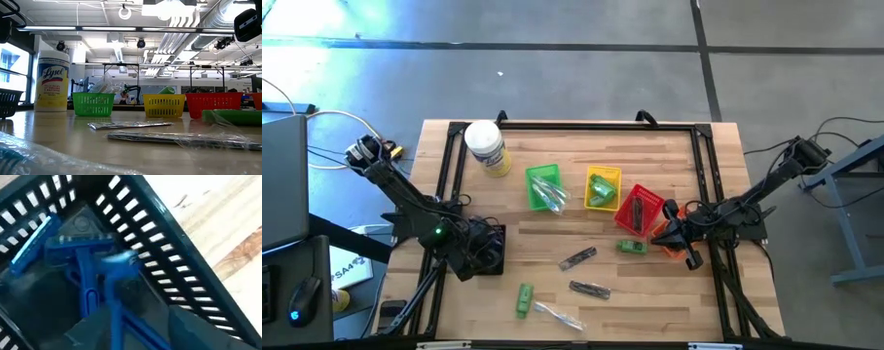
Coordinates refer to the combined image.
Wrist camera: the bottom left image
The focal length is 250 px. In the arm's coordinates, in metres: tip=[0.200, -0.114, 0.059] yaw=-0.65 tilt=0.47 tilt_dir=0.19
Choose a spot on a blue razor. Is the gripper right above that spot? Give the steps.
Blue razor: at (94, 286)
Spot straight below the gripper: (116, 307)
Gap right in the image ≈ -0.013 m
Gap up in the image ≈ 0.013 m
Image right, in the arm's axes = (cos(yaw), sin(yaw)) = (cos(-0.65), sin(-0.65)) = (0.796, -0.605)
Image up, in the arm's axes = (-sin(yaw), cos(yaw)) = (0.605, 0.796)
Move = gap right * image right + gap up * image up = -0.013 * (0.796, -0.605) + 0.013 * (0.605, 0.796) = (-0.002, 0.018) m
Goal = tip + move = (0.200, -0.114) + (-0.002, 0.018) = (0.198, -0.096) m
Distance to move = sqrt((-0.002)^2 + 0.018^2) = 0.018 m
Lined up (within 0.02 m)? 0.018 < 0.02, so yes
